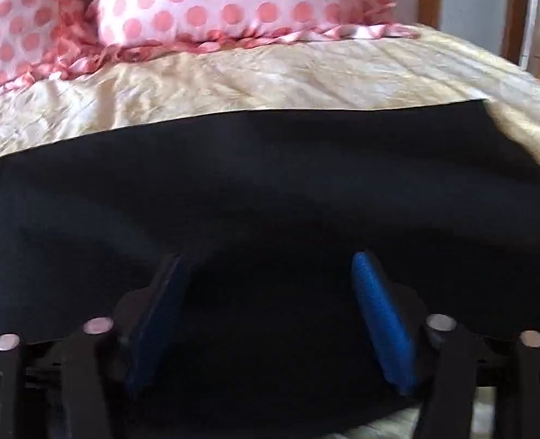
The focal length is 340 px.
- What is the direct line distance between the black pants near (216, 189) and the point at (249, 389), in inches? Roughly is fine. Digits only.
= 4
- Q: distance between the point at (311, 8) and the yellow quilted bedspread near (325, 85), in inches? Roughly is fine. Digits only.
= 7
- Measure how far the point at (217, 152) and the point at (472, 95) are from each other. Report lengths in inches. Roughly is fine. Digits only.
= 9
